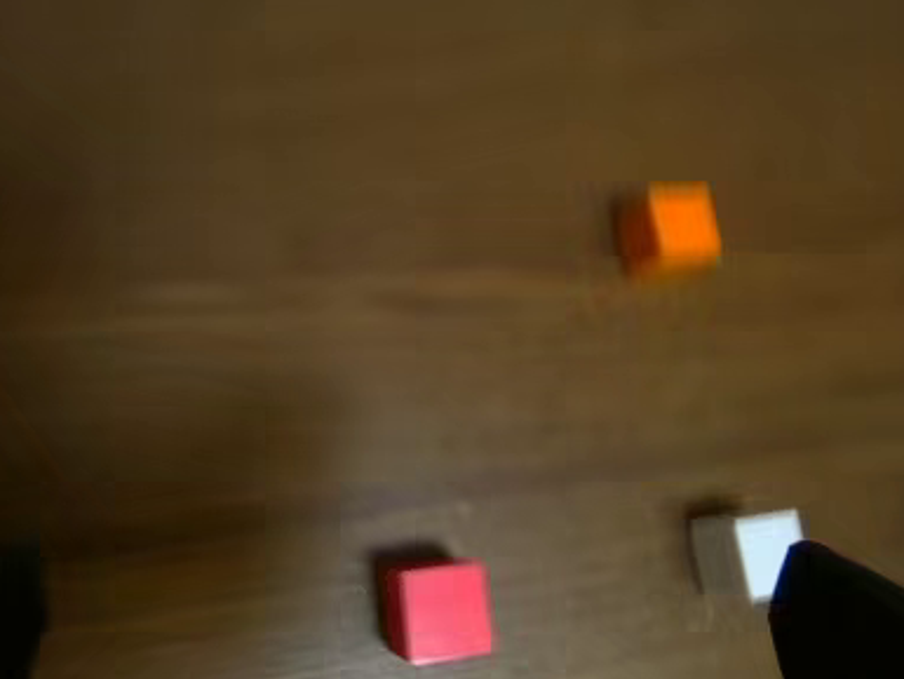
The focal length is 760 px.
1. To put the orange cube near (x=668, y=222) dead centre, is aiming the camera a bit more to the right the correct fix?
yes
2. Should a centred tool travel away from or towards the right side of the frame to grab the orange cube near (x=668, y=222)?
towards
